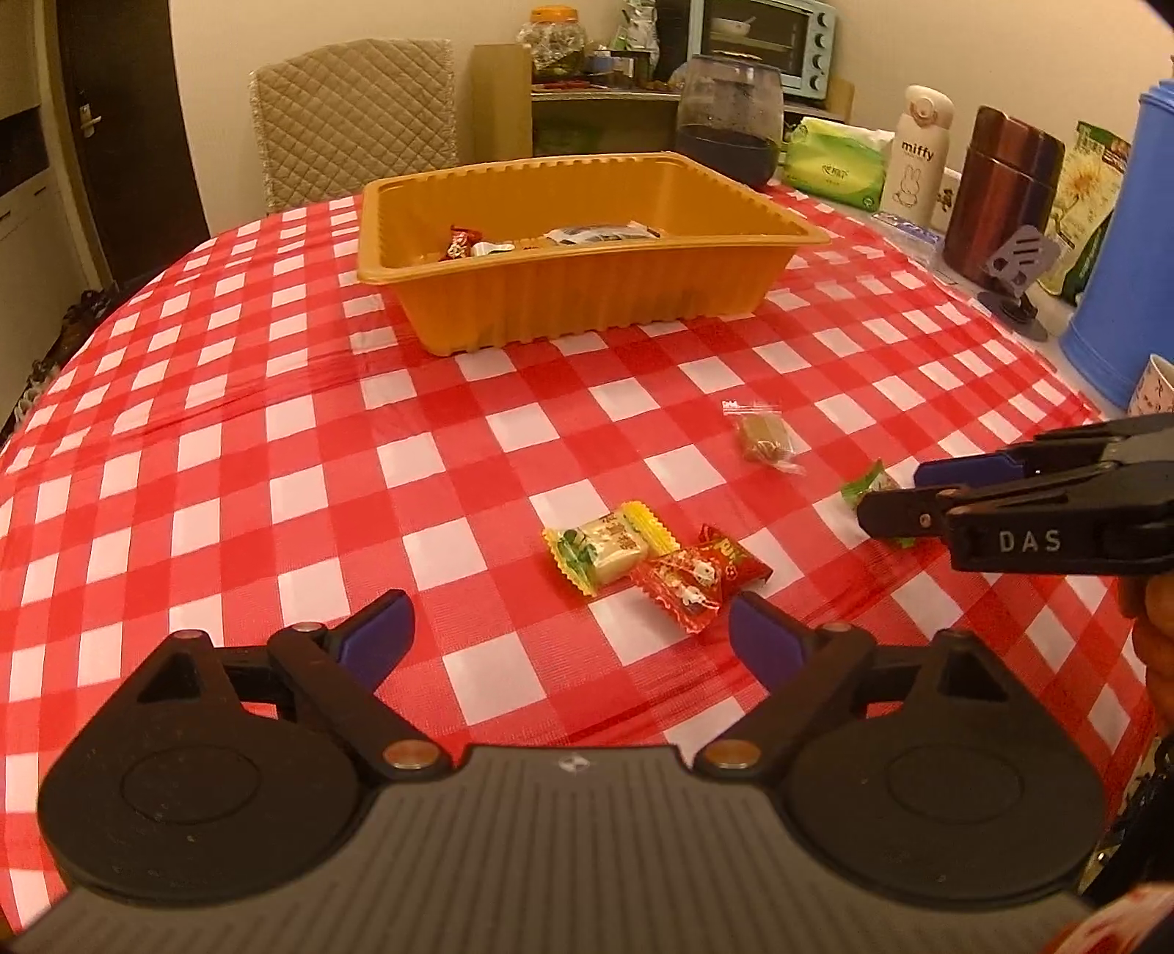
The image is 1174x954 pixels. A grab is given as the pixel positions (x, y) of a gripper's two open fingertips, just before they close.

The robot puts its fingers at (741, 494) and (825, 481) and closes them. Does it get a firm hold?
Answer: No

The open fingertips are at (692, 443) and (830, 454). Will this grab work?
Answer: Yes

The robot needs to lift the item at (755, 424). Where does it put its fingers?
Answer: [[718, 445], [800, 437]]

